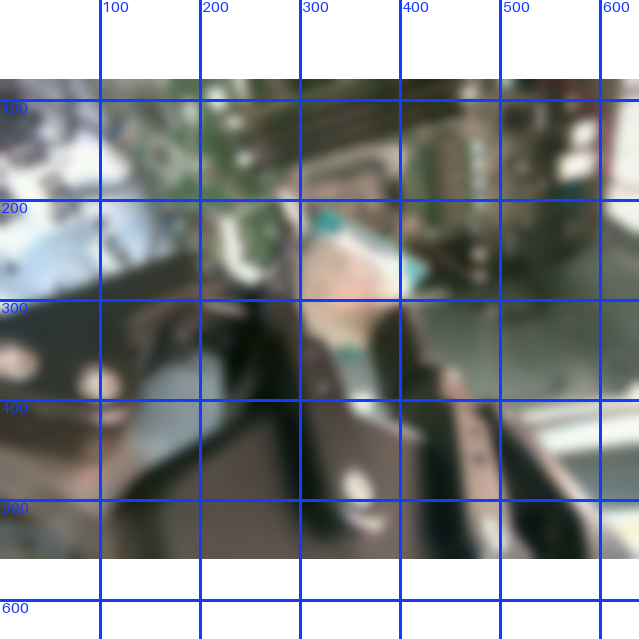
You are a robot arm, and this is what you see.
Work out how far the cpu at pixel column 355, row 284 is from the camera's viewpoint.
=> 14.4 centimetres.
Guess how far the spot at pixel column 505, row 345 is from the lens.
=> 27.6 centimetres.
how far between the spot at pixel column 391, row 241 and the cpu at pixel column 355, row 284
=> 18.1 centimetres.
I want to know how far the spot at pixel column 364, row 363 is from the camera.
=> 29.7 centimetres.
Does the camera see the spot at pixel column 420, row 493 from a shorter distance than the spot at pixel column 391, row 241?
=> Yep.
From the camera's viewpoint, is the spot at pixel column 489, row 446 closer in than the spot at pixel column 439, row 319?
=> Yep.
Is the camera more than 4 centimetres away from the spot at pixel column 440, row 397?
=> Yep.
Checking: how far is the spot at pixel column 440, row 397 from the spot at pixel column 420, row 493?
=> 3.5 centimetres.
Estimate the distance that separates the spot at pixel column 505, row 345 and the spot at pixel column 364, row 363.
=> 10.0 centimetres.
